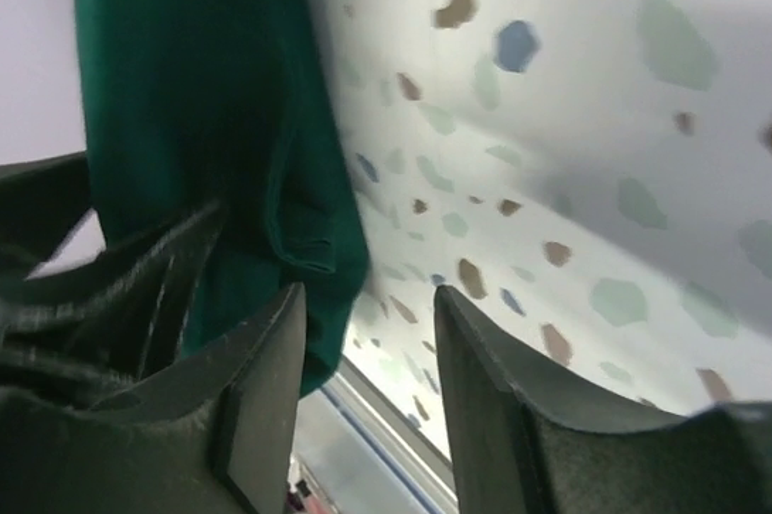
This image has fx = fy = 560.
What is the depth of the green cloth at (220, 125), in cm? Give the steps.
Actual size ≈ 9.2 cm
Opposite edges: (87, 157), (326, 100)
Size in the image = sqrt((326 - 87)^2 + (157 - 100)^2) = 246 px
Depth = focal length * actual size / size in the image = 560 * 9.2 / 246 = 20.9 cm
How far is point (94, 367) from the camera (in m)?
0.173
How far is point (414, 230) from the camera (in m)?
0.233
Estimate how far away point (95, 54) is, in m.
0.177
